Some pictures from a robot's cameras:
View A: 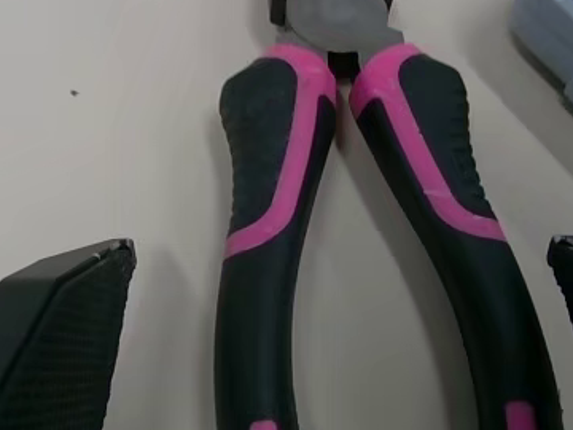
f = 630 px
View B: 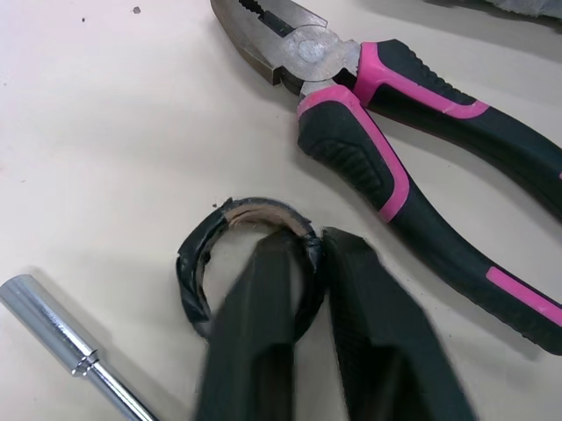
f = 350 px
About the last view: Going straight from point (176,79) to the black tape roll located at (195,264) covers 69 millimeters.
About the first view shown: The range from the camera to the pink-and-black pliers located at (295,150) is 111 millimeters.
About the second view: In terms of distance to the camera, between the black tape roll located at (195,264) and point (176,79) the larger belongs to point (176,79).
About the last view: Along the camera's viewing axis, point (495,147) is 104 millimeters out.
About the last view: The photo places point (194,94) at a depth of 121 millimeters.
